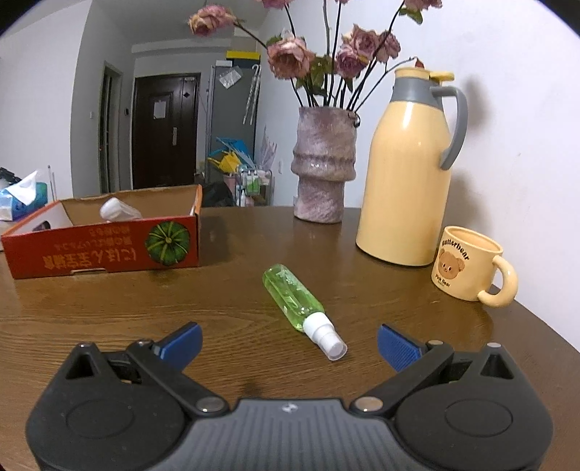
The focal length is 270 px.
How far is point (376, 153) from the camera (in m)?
0.369
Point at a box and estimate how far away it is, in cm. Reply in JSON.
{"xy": [65, 237], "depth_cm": 25.6}
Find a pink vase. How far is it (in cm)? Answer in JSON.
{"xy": [325, 149], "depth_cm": 47.6}
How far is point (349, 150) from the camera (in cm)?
48.8
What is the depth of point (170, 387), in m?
0.060
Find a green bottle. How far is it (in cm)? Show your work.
Pixel: (301, 308)
Edges: (291, 323), (319, 302)
Span in the image = √((319 - 291)² + (323 - 302)²) = 35 px
True span ≈ 3.2 cm
Depth = focal length · true span / span in the image = 270 · 3.2 / 35 = 24.7 cm
